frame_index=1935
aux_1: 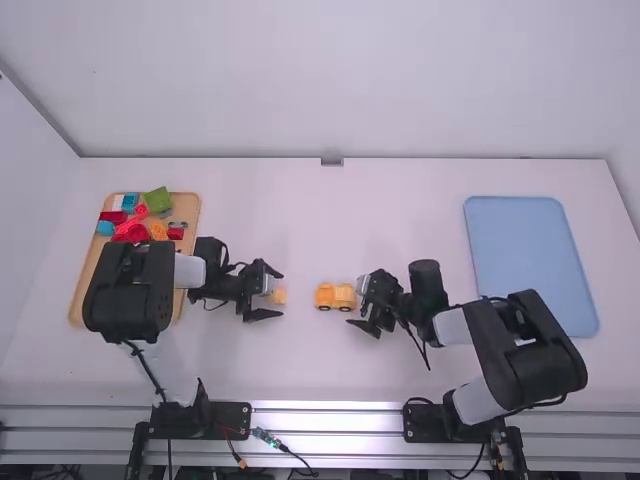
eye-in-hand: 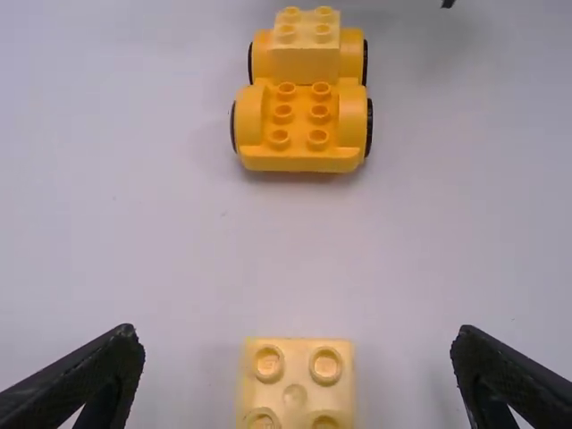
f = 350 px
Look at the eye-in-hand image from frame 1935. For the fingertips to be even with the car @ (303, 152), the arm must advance 72 mm.
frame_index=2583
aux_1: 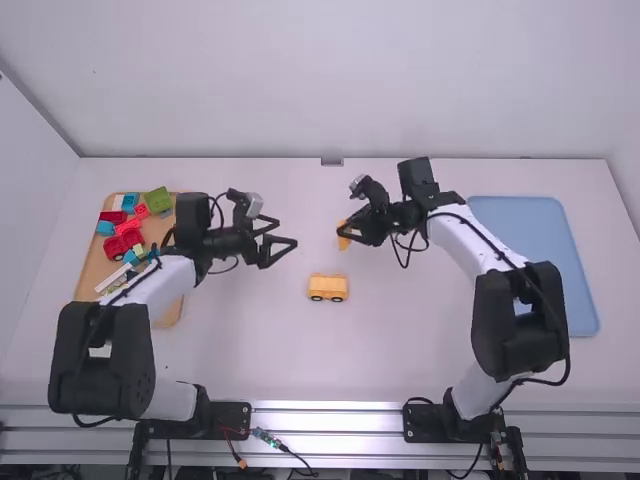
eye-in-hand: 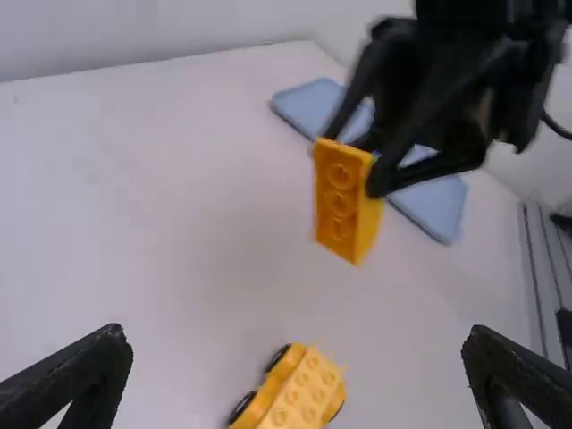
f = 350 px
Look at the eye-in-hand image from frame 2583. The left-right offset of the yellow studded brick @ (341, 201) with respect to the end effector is 24 mm to the right.
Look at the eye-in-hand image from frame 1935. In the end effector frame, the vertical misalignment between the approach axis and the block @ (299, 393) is 13 mm down.
